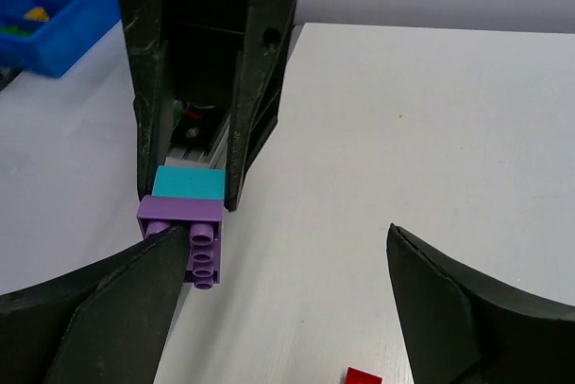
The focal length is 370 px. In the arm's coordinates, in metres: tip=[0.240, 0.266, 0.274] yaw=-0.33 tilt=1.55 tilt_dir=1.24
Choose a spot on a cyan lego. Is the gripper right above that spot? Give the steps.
Cyan lego: pixel (175, 181)
Going straight down, the gripper lands at: (310, 377)
Gap right in the image ≈ -0.052 m
Gap up in the image ≈ 0.028 m
Image right, in the arm's axes = (cos(yaw), sin(yaw)) = (cos(-0.33), sin(-0.33)) = (0.946, -0.324)
Image up, in the arm's axes = (-sin(yaw), cos(yaw)) = (0.324, 0.946)
Move = gap right * image right + gap up * image up = -0.052 * (0.946, -0.324) + 0.028 * (0.324, 0.946) = (-0.040, 0.043) m
Goal = tip + move = (0.240, 0.266) + (-0.040, 0.043) = (0.200, 0.309) m
Length of the move = sqrt((-0.040)^2 + 0.043^2) = 0.059 m
Lined up (within 0.02 m)? 0.059 >= 0.02, so no
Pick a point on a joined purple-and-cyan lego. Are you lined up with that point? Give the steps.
Joined purple-and-cyan lego: pixel (160, 212)
Going straight down, the gripper lands at: (310, 377)
Gap right in the image ≈ -0.047 m
Gap up in the image ≈ 0.003 m
Image right, in the arm's axes = (cos(yaw), sin(yaw)) = (cos(-0.33), sin(-0.33)) = (0.946, -0.324)
Image up, in the arm's axes = (-sin(yaw), cos(yaw)) = (0.324, 0.946)
Move = gap right * image right + gap up * image up = -0.047 * (0.946, -0.324) + 0.003 * (0.324, 0.946) = (-0.043, 0.018) m
Goal = tip + move = (0.240, 0.266) + (-0.043, 0.018) = (0.197, 0.284) m
Length of the move = sqrt((-0.043)^2 + 0.018^2) = 0.047 m
Lined up (within 0.02 m)? 0.047 >= 0.02, so no
